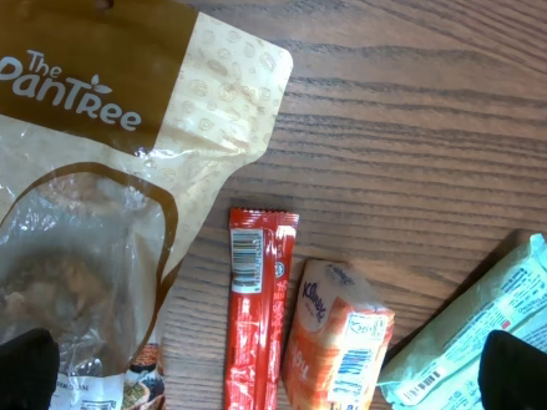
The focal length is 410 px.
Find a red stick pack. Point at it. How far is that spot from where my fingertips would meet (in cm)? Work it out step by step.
Where the fingertips would meet: at (259, 352), depth ~ 9.5 cm
Red stick pack: at (261, 228), depth ~ 19.5 cm
Forward = object depth - fingertip depth = 19.5 - 9.5 = 10.0 cm
Right of the fingertips ~ 0.0 cm
Down from the fingertips ~ -2.4 cm
Straight-line distance = sqrt(forward**2 + right**2 + down**2) = sqrt(10.0**2 + 0.0**2 + (-2.4)**2) = 10.3 cm
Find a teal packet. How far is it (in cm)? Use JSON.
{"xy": [521, 300], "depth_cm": 22.4}
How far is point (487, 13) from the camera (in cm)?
20.2
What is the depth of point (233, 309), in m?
0.205
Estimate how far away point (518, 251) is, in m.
0.228
